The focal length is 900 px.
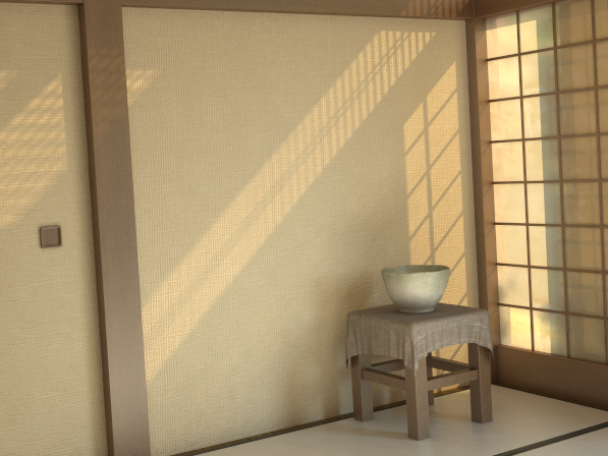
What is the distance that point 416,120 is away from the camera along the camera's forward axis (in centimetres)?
538

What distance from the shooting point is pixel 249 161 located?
4.73 metres

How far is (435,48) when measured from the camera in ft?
17.9

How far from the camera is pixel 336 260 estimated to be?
5076mm

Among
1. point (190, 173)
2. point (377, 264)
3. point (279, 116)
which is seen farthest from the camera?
point (377, 264)

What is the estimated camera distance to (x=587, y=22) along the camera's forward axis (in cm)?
500

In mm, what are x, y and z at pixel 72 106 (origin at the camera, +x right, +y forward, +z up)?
(-1088, 4170, 573)

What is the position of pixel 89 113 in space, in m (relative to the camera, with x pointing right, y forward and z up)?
(-1.01, 4.16, 0.54)

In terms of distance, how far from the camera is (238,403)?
474 centimetres

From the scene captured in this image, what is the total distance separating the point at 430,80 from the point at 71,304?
100 inches

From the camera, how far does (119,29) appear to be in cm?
421

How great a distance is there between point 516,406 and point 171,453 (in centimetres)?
194

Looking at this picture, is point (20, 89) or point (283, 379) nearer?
point (20, 89)

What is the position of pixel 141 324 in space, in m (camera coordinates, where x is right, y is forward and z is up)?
(-0.79, 4.32, -0.46)

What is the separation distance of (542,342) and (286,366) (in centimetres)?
159

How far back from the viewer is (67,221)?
417 cm

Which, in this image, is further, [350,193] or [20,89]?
[350,193]

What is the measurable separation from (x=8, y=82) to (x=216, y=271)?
4.62 feet

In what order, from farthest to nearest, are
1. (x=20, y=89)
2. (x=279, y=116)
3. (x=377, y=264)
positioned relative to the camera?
(x=377, y=264) > (x=279, y=116) > (x=20, y=89)

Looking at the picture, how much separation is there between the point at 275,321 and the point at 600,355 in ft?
5.93

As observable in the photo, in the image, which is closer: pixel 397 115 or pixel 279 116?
pixel 279 116

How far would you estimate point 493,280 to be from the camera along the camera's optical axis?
18.6ft

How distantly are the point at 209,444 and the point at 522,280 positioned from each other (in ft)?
7.06
